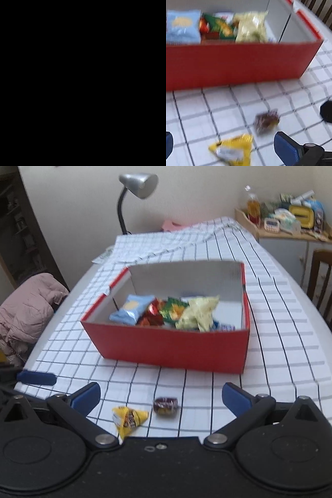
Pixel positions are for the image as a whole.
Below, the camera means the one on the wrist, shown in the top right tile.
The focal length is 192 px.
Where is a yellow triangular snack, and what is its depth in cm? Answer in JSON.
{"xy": [234, 152], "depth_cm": 23.8}
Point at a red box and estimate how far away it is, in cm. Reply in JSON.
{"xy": [226, 64], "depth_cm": 27.7}
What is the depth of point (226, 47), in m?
0.24
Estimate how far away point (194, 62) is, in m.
0.26
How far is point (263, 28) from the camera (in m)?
0.33
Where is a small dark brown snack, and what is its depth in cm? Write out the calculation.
Position in the image: (266, 121)
Edges: (254, 126), (280, 117)
Apparent span = sqrt((280 - 254)**2 + (126 - 117)**2) = 28 px
Physical span ~ 4.1 cm
Depth = focal length * physical span / apparent span = 192 * 4.1 / 28 = 28.1 cm
